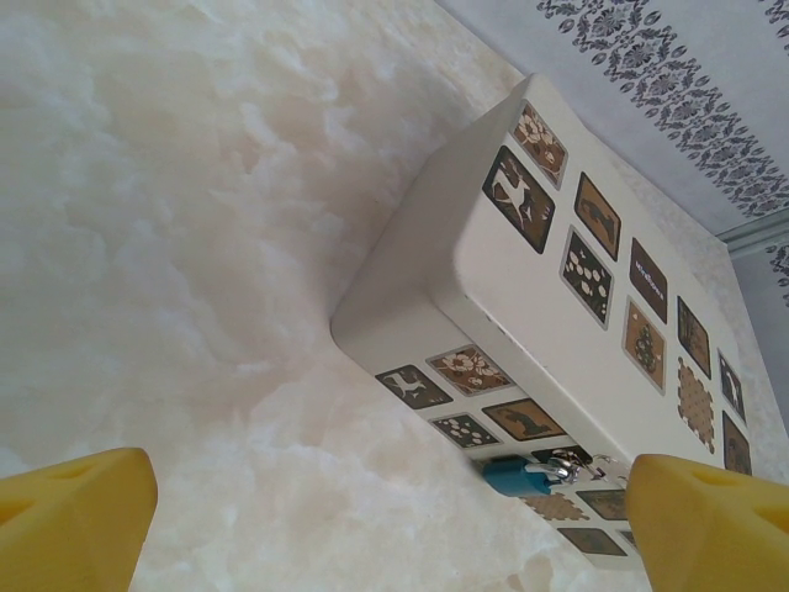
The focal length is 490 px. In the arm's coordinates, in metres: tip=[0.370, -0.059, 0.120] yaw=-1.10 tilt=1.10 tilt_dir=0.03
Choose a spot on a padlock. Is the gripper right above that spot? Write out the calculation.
Padlock: at (517, 475)
Going straight down, the gripper lands at: (192, 506)
Error right in the picture ≈ 0.143 m
Error up in the picture ≈ 0.020 m
Picture right, in the arm's axes = (cos(yaw), sin(yaw)) = (cos(-1.10), sin(-1.10)) = (0.454, -0.891)
Picture up, in the arm's axes = (-sin(yaw), cos(yaw)) = (0.891, 0.454)
Move = error right × picture right + error up × picture up = 0.143 × (0.454, -0.891) + 0.020 × (0.891, 0.454) = (0.083, -0.118) m
Target = tip + move = (0.370, -0.059) + (0.083, -0.118) = (0.453, -0.177) m
Length of the move = √(0.083² + (-0.118)²) = 0.144 m
Lined up (within 0.02 m)? 0.144 ≥ 0.02, so no
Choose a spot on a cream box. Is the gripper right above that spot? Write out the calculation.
Cream box: at (543, 320)
Going straight down, the gripper lands at: (192, 506)
Error right in the picture ≈ 0.093 m
Error up in the picture ≈ 0.068 m
Picture right, in the arm's axes = (cos(yaw), sin(yaw)) = (cos(-1.10), sin(-1.10)) = (0.454, -0.891)
Picture up, in the arm's axes = (-sin(yaw), cos(yaw)) = (0.891, 0.454)
Move = error right × picture right + error up × picture up = 0.093 × (0.454, -0.891) + 0.068 × (0.891, 0.454) = (0.103, -0.052) m
Target = tip + move = (0.370, -0.059) + (0.103, -0.052) = (0.473, -0.111) m
Length of the move = √(0.103² + (-0.052)²) = 0.115 m
Lined up (within 0.02 m)? 0.115 ≥ 0.02, so no
